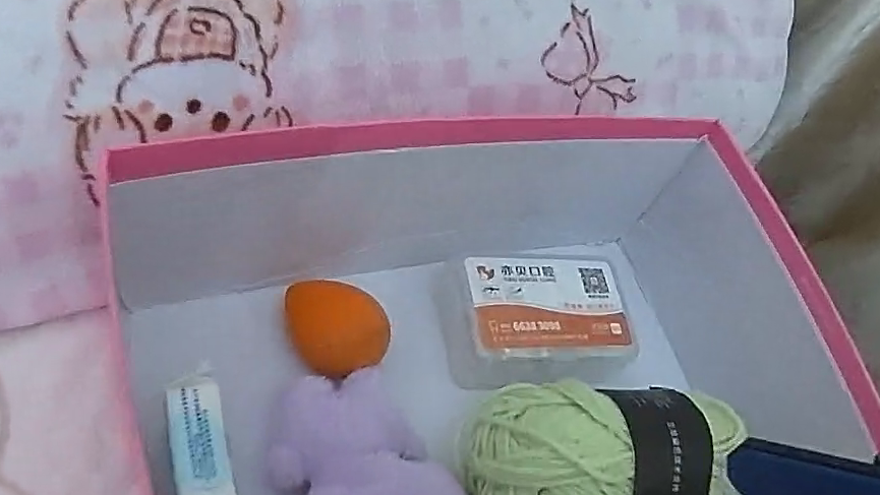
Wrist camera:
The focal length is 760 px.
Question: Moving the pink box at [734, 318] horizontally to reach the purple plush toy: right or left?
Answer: left

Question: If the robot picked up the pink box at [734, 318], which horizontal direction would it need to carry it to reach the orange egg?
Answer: left

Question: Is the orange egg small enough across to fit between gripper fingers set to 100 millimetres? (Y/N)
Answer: Y

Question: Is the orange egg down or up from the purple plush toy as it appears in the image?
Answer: up

